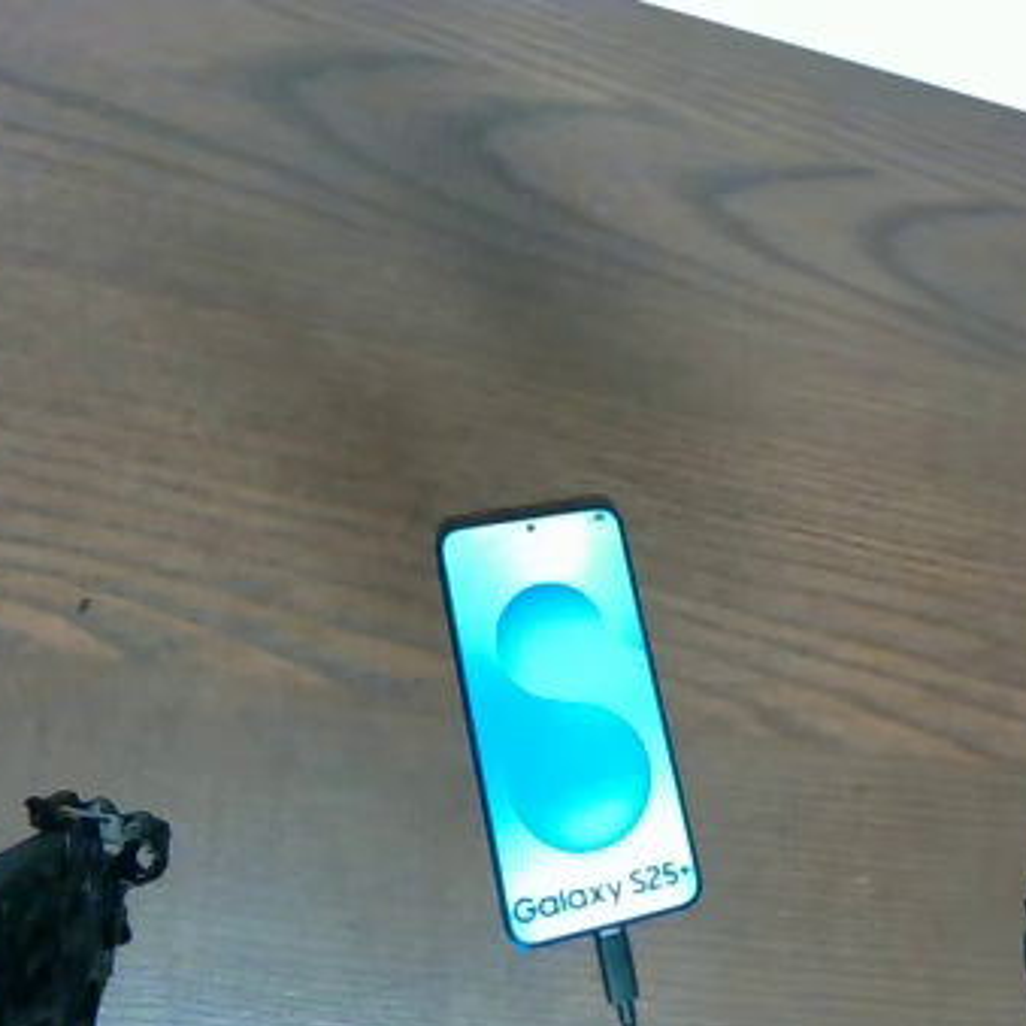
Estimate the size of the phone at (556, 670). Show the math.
Real size ~ 16.0 cm
Edges: (524, 509), (607, 925)
Size in pixels = sqrt((607 - 524)**2 + (925 - 509)**2) = 424 px
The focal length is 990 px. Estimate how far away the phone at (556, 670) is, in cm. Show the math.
Depth = focal length * real size / size in pixels = 990 * 16.0 / 424 = 37.4 cm
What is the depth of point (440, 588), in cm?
38.5
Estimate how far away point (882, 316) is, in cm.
47.3
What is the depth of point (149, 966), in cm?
32.7
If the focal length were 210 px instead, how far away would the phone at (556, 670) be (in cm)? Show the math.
Depth = focal length * real size / size in pixels = 210 * 16.0 / 424 = 7.9 cm
